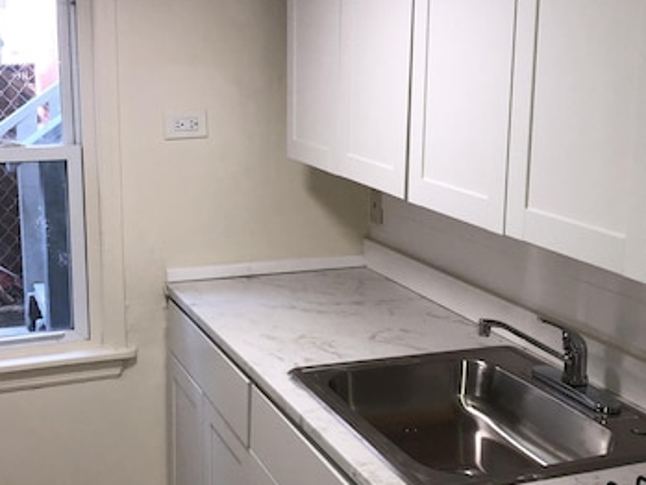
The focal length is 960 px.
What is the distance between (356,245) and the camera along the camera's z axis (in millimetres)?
3235

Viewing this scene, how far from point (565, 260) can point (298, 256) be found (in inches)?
44.0

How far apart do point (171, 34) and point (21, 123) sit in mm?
505

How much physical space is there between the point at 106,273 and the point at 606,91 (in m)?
1.79

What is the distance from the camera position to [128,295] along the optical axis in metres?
2.95

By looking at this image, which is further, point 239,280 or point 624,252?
point 239,280

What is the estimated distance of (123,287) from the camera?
9.64 feet

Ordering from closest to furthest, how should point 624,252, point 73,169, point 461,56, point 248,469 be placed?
1. point 624,252
2. point 461,56
3. point 248,469
4. point 73,169

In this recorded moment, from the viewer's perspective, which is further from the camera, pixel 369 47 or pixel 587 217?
pixel 369 47

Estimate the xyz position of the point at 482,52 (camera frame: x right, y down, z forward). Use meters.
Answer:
(0.31, -0.37, 1.89)

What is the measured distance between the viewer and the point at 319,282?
3025mm

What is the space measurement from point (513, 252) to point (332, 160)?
1.81 ft

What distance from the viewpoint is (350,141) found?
8.18 ft

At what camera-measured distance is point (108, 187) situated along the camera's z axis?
287 centimetres

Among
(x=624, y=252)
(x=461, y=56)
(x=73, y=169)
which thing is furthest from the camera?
(x=73, y=169)

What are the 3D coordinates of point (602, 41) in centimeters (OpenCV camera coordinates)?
(46, -33, 155)

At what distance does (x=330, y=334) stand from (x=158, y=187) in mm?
791

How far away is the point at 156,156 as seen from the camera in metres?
2.91

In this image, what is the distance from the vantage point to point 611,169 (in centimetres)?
155

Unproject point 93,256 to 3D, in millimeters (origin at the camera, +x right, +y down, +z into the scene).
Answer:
(-689, 41, 2929)

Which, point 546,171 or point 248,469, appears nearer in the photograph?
point 546,171

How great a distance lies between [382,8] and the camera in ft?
7.43

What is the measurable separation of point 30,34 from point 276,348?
1.20 m
